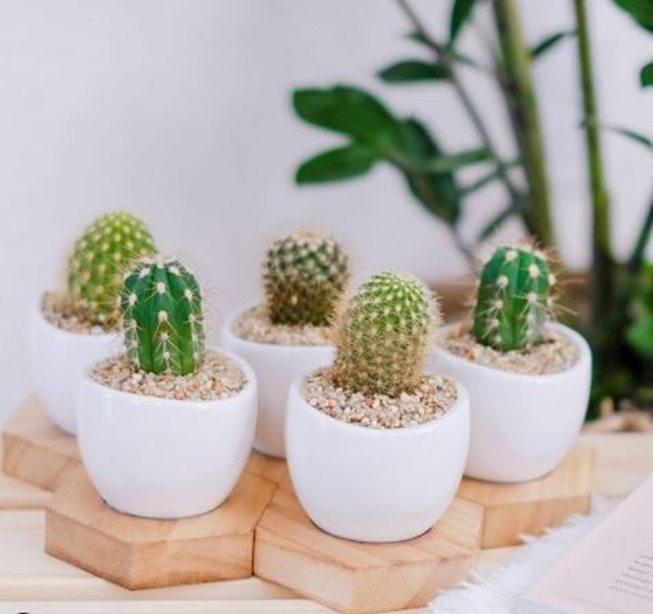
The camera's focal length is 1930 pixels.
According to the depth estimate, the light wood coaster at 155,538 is 745 mm from the camera.
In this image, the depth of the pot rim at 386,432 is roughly 726 mm.
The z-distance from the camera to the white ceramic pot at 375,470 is 729 mm.
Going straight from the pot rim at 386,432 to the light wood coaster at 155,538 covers 100 mm.
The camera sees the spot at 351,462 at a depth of 729 mm.
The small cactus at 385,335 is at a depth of 736 mm.
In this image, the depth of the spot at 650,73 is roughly 839 mm.
